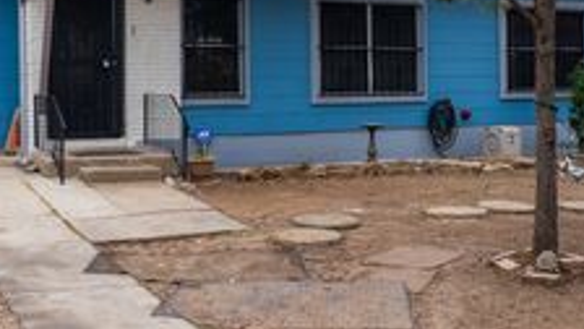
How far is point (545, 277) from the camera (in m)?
5.539
